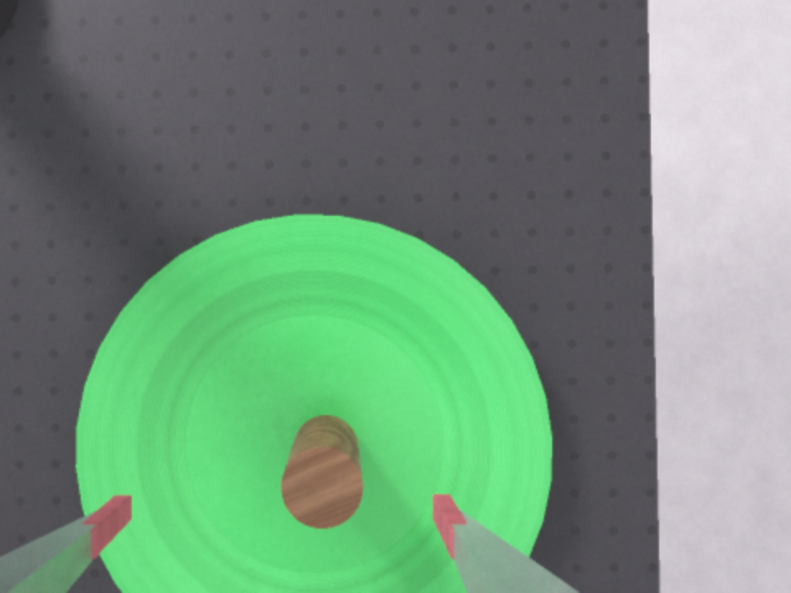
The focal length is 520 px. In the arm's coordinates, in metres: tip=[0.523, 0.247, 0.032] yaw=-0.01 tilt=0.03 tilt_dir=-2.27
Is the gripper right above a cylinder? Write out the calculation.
Cylinder: at (323, 473)
Spot straight below the gripper: (308, 411)
Offset right in the image ≈ 0.009 m
Offset up in the image ≈ -0.012 m
Image right, in the arm's axes = (cos(yaw), sin(yaw)) = (cos(-0.01), sin(-0.01)) = (1.000, -0.010)
Image up, in the arm's axes = (-sin(yaw), cos(yaw)) = (0.010, 1.000)
Move = offset right × image right + offset up × image up = 0.009 × (1.000, -0.010) + (-0.012) × (0.010, 1.000) = (0.009, -0.012) m
New position = tip + move = (0.523, 0.247) + (0.009, -0.012) = (0.532, 0.235) m
Length of the move = √(0.009² + (-0.012)²) = 0.015 m
Lined up (within 0.02 m)? 0.015 < 0.02, so yes
